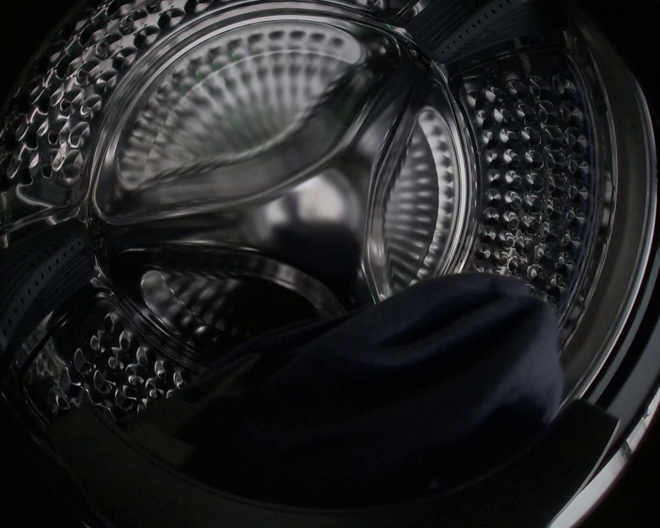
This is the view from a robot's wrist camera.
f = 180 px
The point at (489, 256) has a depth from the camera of 21.5 centimetres.
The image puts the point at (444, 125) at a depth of 18.3 centimetres.
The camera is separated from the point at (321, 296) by 17.0 centimetres.
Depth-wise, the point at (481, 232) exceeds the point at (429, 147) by 3.6 centimetres.
